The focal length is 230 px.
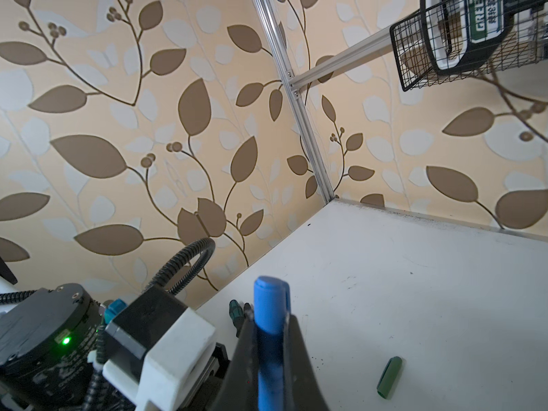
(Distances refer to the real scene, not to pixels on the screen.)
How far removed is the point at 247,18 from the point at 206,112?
0.309 meters

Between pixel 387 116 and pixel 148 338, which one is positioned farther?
pixel 387 116

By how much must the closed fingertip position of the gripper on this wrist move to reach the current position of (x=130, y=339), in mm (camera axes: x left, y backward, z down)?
(63, -11, 10)

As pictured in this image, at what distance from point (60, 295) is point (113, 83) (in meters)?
0.584

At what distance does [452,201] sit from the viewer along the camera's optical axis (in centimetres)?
56.0

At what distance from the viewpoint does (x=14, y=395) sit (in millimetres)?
143

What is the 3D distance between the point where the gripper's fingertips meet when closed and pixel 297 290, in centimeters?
50.9

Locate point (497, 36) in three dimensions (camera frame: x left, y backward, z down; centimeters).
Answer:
(-25.1, -25.9, -17.8)

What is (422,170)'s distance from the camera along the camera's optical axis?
0.580 m

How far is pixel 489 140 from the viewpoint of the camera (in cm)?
44.5

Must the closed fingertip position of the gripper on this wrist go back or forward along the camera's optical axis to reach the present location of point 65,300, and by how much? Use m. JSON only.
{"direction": "forward", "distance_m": 0.067}

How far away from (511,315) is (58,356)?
1.763 feet

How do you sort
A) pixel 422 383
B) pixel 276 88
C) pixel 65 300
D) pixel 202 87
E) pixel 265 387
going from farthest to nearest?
pixel 276 88
pixel 202 87
pixel 422 383
pixel 65 300
pixel 265 387

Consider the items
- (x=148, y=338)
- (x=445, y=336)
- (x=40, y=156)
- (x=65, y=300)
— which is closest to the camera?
(x=148, y=338)

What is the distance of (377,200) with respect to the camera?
75.5cm

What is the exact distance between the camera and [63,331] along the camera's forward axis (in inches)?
5.77

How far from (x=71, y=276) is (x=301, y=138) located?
79.6 cm

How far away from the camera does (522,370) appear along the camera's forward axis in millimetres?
304

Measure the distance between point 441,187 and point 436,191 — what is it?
0.057 ft

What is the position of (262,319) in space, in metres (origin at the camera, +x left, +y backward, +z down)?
(0.004, -0.085, 0.039)

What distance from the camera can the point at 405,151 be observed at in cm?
59.0

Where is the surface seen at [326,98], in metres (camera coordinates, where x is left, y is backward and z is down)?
(-0.162, -0.712, -0.312)

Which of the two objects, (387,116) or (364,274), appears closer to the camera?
(364,274)

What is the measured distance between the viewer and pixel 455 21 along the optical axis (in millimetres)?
283

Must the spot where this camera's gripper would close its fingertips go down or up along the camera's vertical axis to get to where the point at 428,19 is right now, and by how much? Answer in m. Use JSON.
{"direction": "up", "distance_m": 0.273}

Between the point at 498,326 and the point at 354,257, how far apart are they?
0.274m

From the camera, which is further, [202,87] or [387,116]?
[202,87]
